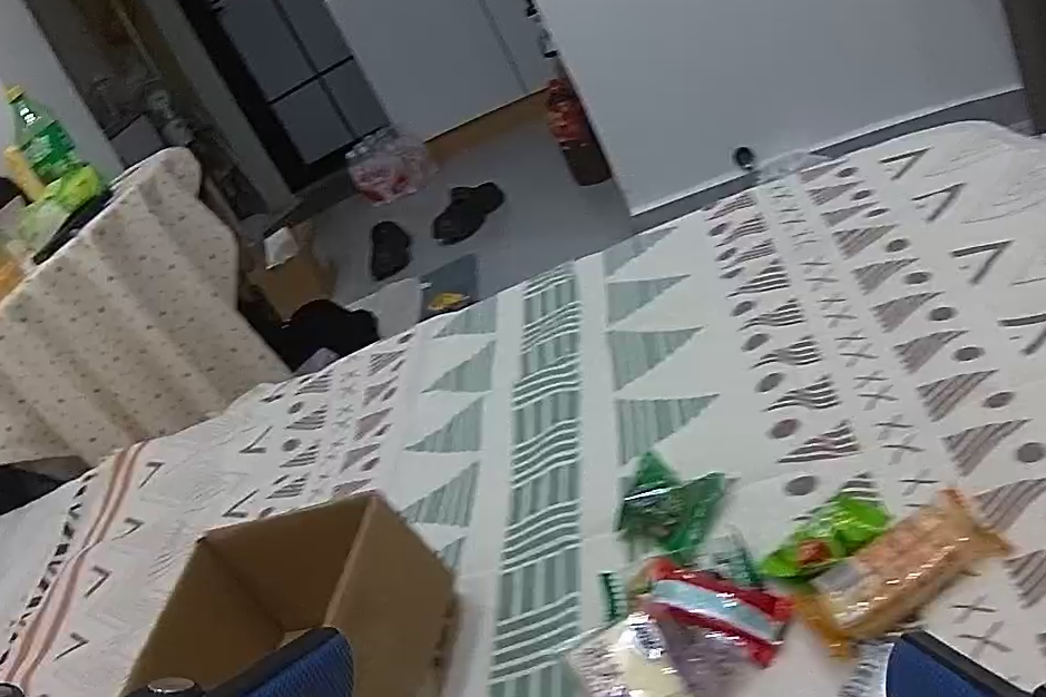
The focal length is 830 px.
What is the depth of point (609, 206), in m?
1.947
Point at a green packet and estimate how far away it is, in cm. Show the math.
Pixel: (844, 523)
Opposite edges: (768, 576), (877, 502)
Apparent size = sqrt((877 - 768)^2 + (576 - 502)^2) = 132 px
Physical size: about 6.5 cm
Depth = focal length * physical size / apparent size = 830 * 6.5 / 132 = 40.9 cm
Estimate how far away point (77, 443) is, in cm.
96.2
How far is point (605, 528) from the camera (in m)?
0.493
